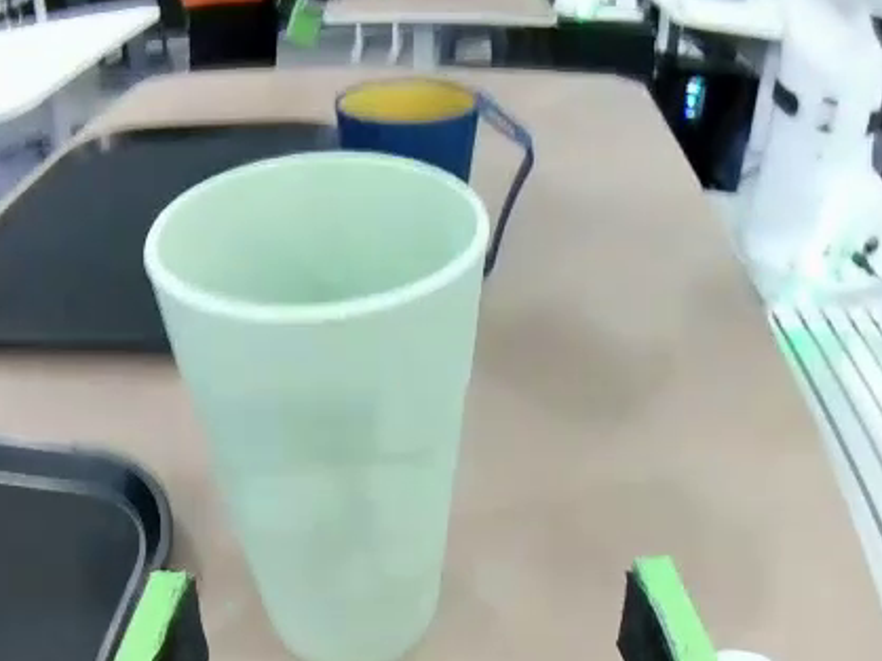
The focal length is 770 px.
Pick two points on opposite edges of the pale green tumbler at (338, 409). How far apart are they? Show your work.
Actual span: about 7.1 cm
Edges: (188, 390), (461, 425)
Span in pixels = sqrt((461 - 188)^2 + (425 - 390)^2) = 275 px
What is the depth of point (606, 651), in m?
0.264
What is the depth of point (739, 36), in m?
1.865
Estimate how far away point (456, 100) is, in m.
0.409
